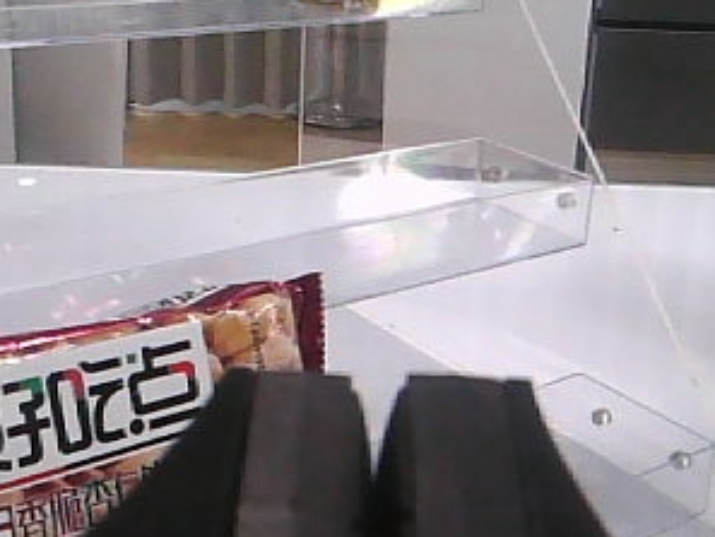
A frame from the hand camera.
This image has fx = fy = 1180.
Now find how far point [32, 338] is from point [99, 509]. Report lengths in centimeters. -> 5.3 cm
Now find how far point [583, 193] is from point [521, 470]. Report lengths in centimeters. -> 43.7 cm
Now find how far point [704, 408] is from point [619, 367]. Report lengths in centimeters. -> 5.5 cm
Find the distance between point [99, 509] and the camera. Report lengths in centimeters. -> 35.0 cm
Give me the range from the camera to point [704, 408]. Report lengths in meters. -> 0.599 m
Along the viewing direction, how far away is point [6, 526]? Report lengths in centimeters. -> 33.3 cm
